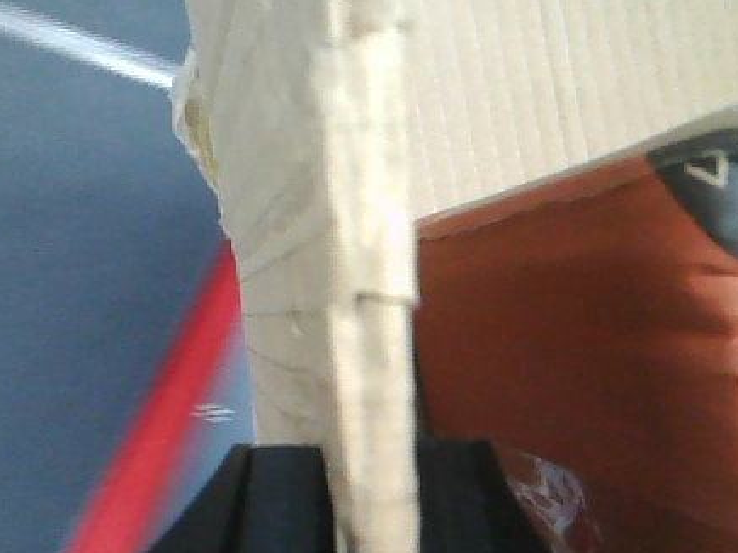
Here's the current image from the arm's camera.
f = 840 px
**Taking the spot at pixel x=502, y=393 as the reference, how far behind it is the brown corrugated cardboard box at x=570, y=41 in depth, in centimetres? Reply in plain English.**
8.2 cm, approximately.

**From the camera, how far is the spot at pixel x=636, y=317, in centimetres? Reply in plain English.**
I'd estimate 13.9 cm.

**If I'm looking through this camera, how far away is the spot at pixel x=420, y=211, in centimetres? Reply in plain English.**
Depth: 27.8 cm.

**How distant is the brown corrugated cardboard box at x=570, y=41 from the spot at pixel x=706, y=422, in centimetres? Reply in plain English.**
It's about 20.0 cm.

